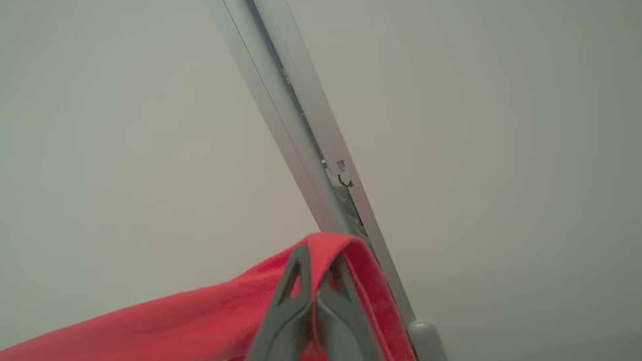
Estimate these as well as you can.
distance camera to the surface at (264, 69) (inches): 14
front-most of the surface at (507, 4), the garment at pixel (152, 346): garment at pixel (152, 346)
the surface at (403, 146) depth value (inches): 14
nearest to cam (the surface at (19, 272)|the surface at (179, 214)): surface at (179, 214)
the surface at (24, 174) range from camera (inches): 19
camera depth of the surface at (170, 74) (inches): 15
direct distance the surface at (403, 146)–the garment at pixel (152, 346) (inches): 12
